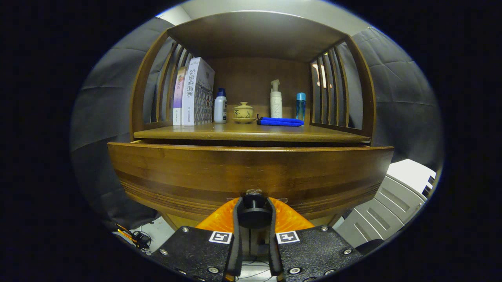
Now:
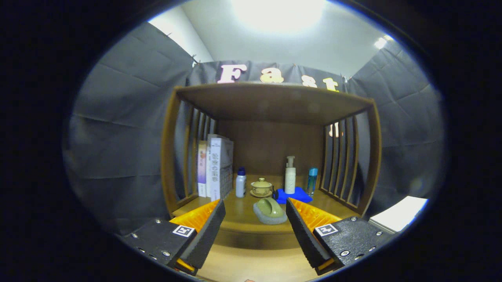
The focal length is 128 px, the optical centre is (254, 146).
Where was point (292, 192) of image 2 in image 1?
[279, 116]
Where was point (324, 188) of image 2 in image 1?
[315, 122]
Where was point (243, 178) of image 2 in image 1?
[222, 98]
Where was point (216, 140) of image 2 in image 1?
[195, 59]
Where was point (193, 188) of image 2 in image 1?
[167, 115]
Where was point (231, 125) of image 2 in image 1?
[214, 62]
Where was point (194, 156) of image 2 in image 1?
[172, 82]
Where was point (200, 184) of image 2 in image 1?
[175, 109]
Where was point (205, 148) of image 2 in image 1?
[184, 72]
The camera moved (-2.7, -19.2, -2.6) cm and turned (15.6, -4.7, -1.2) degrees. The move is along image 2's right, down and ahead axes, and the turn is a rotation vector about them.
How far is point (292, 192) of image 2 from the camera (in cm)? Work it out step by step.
Match in image 1: (279, 116)
Lens distortion: too large to triangulate
Estimated depth ≈ 45.6 cm
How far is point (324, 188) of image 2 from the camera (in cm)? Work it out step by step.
Match in image 1: (315, 122)
Lens distortion: too large to triangulate
Estimated depth ≈ 48.6 cm
